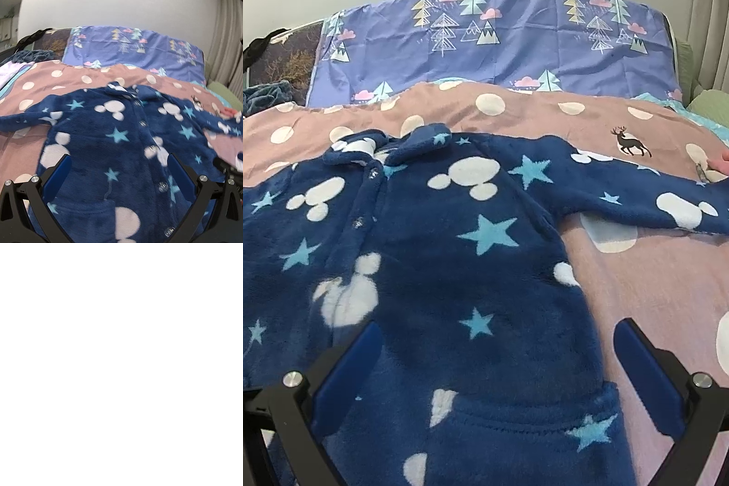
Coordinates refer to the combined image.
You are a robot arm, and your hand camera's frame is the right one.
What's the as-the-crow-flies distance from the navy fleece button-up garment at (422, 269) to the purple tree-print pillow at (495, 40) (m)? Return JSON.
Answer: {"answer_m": 0.961}
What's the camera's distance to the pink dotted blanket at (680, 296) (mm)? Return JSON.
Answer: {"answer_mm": 203}
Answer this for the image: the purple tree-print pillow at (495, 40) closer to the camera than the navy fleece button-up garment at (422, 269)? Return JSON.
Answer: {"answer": false}
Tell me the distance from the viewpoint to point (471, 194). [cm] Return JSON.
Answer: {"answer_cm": 30.1}
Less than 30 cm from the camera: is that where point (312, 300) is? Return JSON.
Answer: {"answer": true}
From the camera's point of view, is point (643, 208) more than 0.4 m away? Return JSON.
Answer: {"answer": false}
